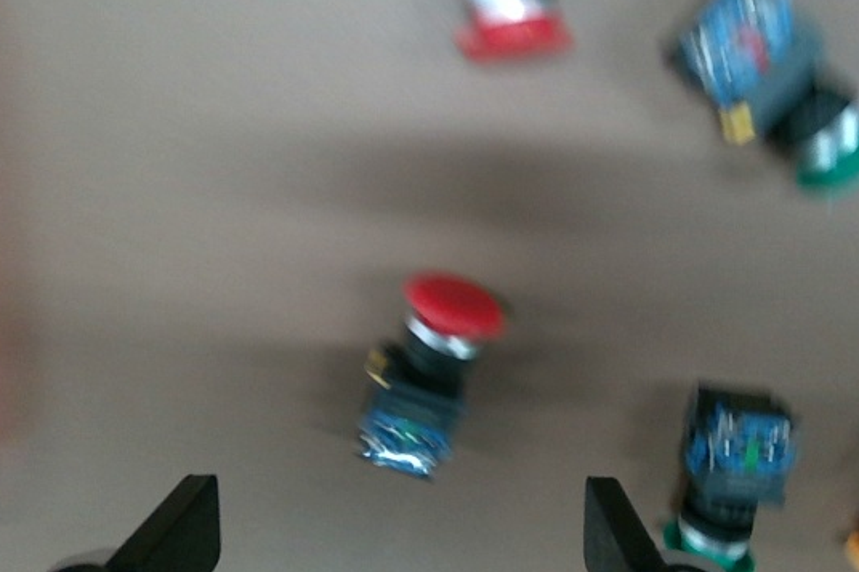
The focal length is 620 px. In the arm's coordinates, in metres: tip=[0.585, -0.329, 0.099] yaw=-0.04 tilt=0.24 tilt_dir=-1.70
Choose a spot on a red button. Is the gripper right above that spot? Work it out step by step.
Red button: pixel (454, 305)
Going straight down, the gripper lands at: (419, 351)
Gap right in the image ≈ 0.013 m
Gap up in the image ≈ 0.015 m
Image right, in the arm's axes = (cos(yaw), sin(yaw)) = (cos(-0.04), sin(-0.04)) = (0.999, -0.040)
Image up, in the arm's axes = (-sin(yaw), cos(yaw)) = (0.040, 0.999)
Move = gap right * image right + gap up * image up = 0.013 * (0.999, -0.040) + 0.015 * (0.040, 0.999) = (0.014, 0.014) m
New position = tip + move = (0.585, -0.329) + (0.014, 0.014) = (0.599, -0.315) m
Distance to move = sqrt(0.014^2 + 0.014^2) = 0.01980 m
Lined up (within 0.02 m)? 0.01980 < 0.02, so yes
